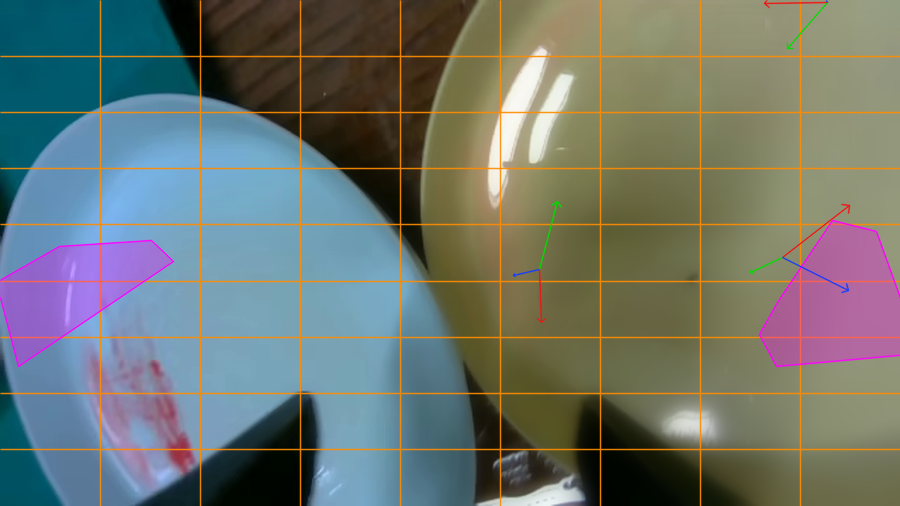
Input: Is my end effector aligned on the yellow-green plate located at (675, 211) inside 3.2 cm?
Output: No.
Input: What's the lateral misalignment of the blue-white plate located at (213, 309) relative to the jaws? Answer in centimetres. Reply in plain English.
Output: Centering the tool tip on the blue-white plate located at (213, 309) calls for a sideways translation of 8.4 cm to the left.
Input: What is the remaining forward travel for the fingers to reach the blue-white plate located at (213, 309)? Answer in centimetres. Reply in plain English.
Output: The along-axis distance from the fingertips to the blue-white plate located at (213, 309) works out to 6.7 cm.
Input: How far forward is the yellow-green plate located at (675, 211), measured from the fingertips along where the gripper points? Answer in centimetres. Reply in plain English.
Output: The approach depth from the fingertips to the yellow-green plate located at (675, 211) is about 5.4 cm.
